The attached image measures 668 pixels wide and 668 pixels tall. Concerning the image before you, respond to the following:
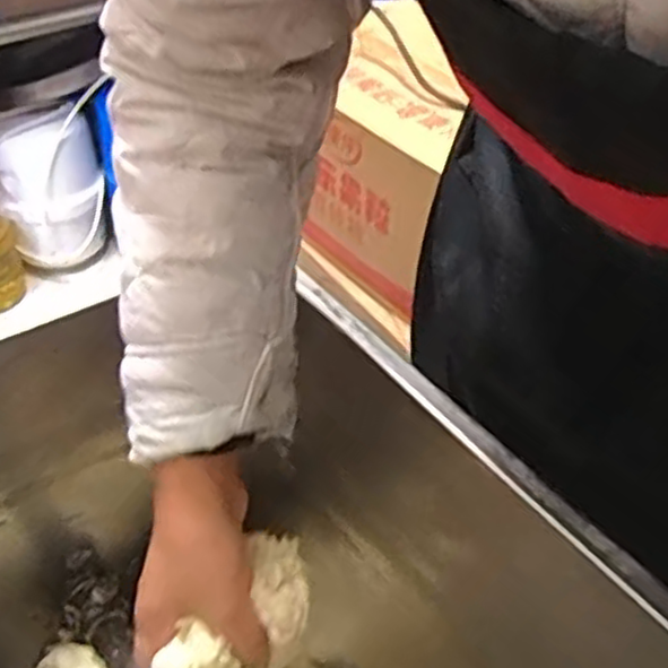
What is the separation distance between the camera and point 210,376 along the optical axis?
0.38 meters

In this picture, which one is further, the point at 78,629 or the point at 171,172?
the point at 78,629

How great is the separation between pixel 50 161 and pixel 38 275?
259 mm

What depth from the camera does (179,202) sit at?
367 mm

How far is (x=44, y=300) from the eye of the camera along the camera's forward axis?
5.780 ft

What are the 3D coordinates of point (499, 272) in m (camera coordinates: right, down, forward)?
(0.109, -0.040, 0.558)

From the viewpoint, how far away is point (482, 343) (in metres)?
0.57

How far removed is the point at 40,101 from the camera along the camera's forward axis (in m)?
1.63

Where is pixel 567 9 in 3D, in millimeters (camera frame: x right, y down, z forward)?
(44, -62, 165)

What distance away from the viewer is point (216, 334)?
37.6 cm

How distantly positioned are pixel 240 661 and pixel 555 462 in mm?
240

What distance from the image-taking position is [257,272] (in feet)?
1.25

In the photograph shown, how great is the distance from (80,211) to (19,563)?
1.26 metres

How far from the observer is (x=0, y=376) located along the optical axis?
1.490ft

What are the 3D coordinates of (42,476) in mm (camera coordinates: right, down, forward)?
(-205, 100, 538)

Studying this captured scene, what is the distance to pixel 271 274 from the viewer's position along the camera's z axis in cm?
38.7

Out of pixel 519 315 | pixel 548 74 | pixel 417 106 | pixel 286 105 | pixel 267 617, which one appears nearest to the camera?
pixel 548 74

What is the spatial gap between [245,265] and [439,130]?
23.02 inches

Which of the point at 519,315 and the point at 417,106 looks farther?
the point at 417,106

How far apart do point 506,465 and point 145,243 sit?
20.4 cm

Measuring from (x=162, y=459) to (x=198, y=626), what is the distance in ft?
0.30

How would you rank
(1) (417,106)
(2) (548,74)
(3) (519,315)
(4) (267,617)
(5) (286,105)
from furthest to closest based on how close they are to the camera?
(1) (417,106)
(3) (519,315)
(4) (267,617)
(5) (286,105)
(2) (548,74)
